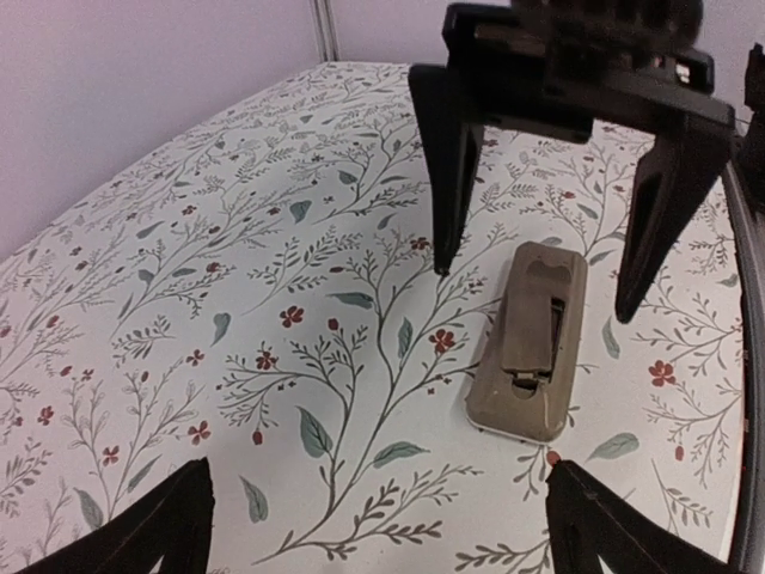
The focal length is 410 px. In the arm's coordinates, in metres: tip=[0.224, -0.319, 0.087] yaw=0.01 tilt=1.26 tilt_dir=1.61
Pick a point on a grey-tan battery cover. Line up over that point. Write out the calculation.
Grey-tan battery cover: pixel (519, 397)
Where the gripper would land: (399, 543)
Error right in the picture ≈ 0.058 m
Error up in the picture ≈ 0.058 m
Picture right, in the arm's axes = (cos(yaw), sin(yaw)) = (cos(0.01), sin(0.01)) = (1.000, 0.010)
Picture up, in the arm's axes = (-sin(yaw), cos(yaw)) = (-0.010, 1.000)
Move = error right × picture right + error up × picture up = 0.058 × (1.000, 0.010) + 0.058 × (-0.010, 1.000) = (0.057, 0.059) m
New position = tip + move = (0.224, -0.319) + (0.057, 0.059) = (0.281, -0.260) m
Length of the move = √(0.057² + 0.059²) = 0.082 m
Lined up before the move (within 0.02 m)? 0.082 ≥ 0.02, so no
